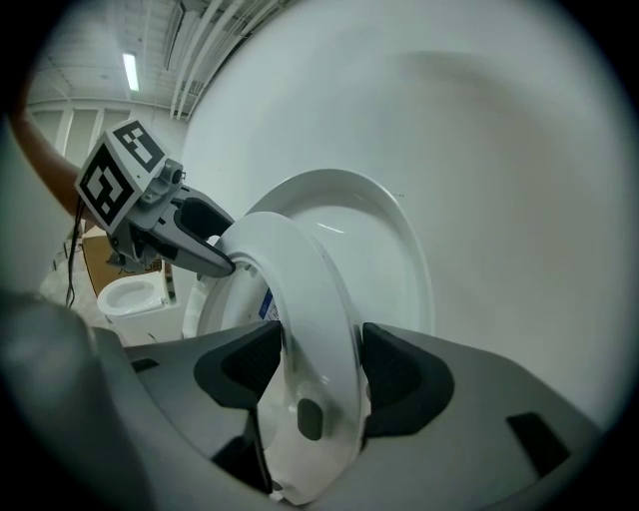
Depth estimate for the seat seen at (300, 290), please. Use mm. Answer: 98 millimetres.
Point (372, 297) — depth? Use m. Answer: 0.164 metres.
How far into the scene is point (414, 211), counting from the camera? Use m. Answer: 0.182 metres.
